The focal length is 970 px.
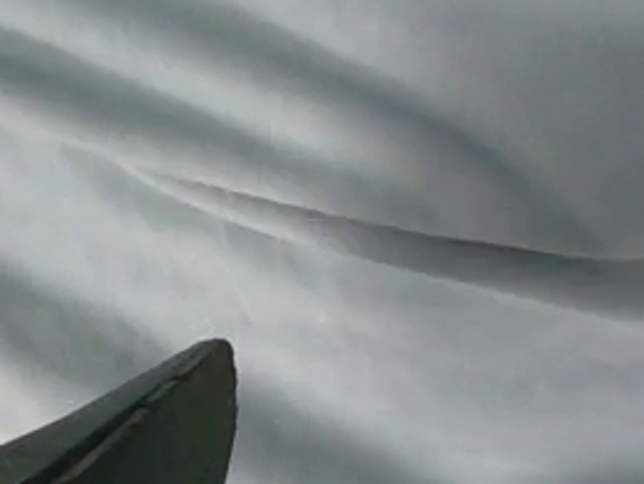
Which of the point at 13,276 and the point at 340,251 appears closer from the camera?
the point at 340,251

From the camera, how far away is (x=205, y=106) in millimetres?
172

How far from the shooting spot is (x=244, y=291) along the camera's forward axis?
7.61 inches

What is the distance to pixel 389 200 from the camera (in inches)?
6.74

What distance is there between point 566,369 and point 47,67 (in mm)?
108

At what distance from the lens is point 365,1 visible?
15.2 centimetres

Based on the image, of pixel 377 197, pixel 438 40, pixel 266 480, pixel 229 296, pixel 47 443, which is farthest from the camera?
pixel 266 480

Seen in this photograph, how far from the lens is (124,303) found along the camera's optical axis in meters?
0.20

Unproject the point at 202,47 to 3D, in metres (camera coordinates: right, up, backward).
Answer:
(-0.019, 0.032, -0.165)

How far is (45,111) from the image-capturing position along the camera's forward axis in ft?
0.60

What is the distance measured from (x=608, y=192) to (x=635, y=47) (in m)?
0.03

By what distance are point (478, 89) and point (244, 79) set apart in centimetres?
4.0

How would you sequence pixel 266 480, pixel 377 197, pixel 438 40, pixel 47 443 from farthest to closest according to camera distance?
pixel 266 480 > pixel 377 197 > pixel 438 40 > pixel 47 443

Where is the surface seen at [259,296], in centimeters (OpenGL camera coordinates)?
(-1.2, -1.1, -19.3)

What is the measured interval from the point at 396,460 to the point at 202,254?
0.06 metres

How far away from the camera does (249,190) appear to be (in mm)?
179

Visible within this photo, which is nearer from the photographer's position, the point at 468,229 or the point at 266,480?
the point at 468,229

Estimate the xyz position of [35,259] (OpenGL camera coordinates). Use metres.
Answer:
(-0.056, -0.003, -0.205)

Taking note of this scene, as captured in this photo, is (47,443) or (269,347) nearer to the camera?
(47,443)

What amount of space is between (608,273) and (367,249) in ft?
0.14

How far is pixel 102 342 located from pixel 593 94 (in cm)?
11.8

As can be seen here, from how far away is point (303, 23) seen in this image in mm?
157

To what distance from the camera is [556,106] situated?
0.15 metres
